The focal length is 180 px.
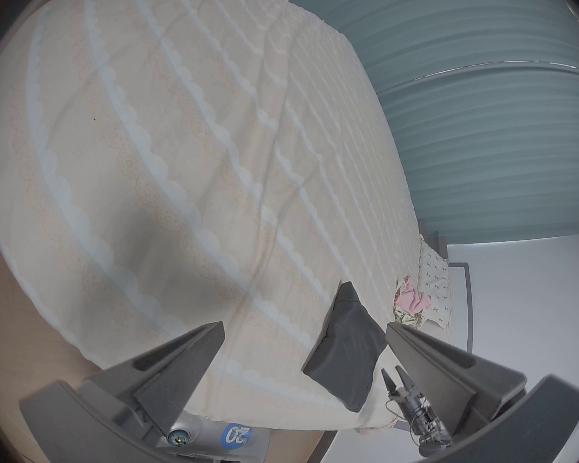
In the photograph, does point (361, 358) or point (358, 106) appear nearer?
point (361, 358)

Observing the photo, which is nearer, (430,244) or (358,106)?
(358,106)

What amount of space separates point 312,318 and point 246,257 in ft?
0.477

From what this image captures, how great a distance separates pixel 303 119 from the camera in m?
0.278

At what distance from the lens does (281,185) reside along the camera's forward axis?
9.08 inches

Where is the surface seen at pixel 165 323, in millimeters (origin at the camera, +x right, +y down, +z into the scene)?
(-105, 74, 120)

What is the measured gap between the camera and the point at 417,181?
1.358 meters

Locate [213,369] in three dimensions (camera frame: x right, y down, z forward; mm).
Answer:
(-77, 134, 138)

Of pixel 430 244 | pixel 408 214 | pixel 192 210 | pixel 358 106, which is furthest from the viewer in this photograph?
pixel 430 244

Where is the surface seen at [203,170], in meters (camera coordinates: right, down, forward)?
(-0.083, -0.059, 0.159)

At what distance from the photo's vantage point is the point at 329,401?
254 millimetres

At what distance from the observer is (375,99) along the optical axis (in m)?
0.813

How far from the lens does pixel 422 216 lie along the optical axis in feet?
5.145

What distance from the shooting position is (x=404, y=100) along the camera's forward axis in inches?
39.34

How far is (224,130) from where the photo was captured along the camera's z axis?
176mm

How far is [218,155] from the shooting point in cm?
17.1

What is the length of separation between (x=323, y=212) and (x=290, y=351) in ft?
0.715

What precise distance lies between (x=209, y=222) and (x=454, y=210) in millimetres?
2024

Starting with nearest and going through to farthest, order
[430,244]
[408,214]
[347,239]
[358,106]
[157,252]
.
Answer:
[157,252] → [347,239] → [358,106] → [408,214] → [430,244]

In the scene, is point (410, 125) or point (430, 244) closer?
point (410, 125)

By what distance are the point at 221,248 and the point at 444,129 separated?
66.56 inches

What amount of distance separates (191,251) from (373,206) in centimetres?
47.8

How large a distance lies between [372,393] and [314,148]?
739 mm
